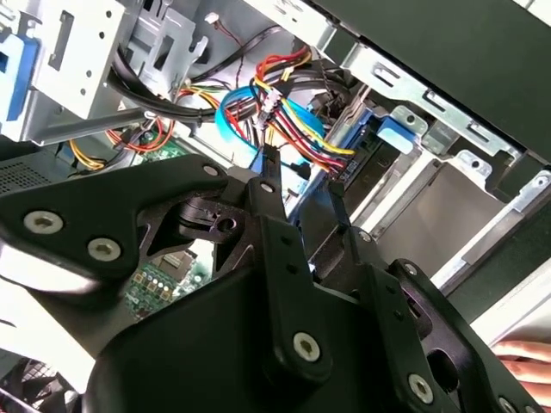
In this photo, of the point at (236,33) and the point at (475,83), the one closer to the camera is the point at (475,83).
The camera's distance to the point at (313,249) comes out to 13.6 centimetres.
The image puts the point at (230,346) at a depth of 6.5 centimetres.
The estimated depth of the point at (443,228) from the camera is 23.8 centimetres.
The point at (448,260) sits 16.8 centimetres from the camera.
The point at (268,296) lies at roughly 7.2 centimetres from the camera.
